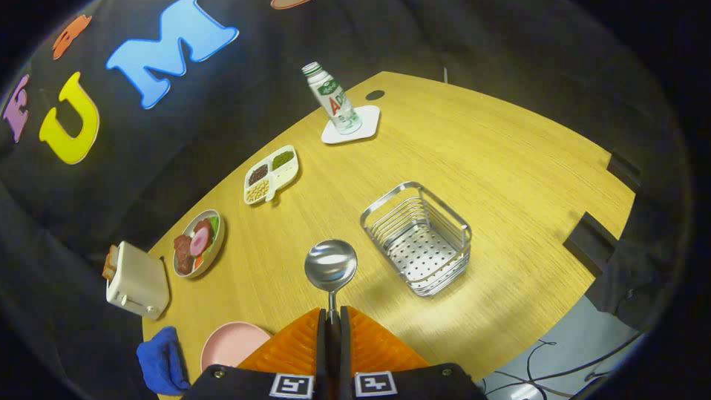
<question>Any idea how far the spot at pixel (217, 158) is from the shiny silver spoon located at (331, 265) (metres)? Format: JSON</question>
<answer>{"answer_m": 0.660}</answer>
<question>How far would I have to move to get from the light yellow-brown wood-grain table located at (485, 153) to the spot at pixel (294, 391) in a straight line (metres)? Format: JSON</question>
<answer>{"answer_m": 0.401}</answer>
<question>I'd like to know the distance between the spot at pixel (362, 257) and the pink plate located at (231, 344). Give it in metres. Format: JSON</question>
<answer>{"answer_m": 0.254}</answer>
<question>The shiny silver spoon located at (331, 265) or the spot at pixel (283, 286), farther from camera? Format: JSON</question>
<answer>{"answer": "spot at pixel (283, 286)"}</answer>
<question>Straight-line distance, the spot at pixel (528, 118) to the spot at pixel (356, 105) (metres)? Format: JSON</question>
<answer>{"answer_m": 0.450}</answer>
